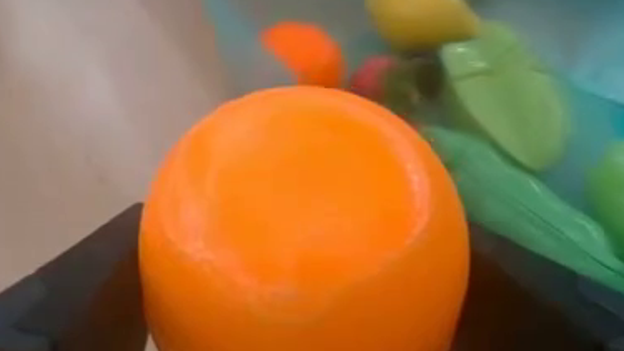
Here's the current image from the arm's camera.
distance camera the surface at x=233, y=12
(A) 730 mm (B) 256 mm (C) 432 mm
(B)
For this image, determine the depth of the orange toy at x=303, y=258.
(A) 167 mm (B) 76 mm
(B)
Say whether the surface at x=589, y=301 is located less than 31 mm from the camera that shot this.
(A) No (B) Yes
(A)
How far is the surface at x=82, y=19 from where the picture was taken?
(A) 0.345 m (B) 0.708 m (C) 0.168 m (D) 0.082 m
(A)
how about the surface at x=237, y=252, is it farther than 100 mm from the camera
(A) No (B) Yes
(A)
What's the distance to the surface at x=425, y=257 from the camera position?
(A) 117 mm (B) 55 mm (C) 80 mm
(C)
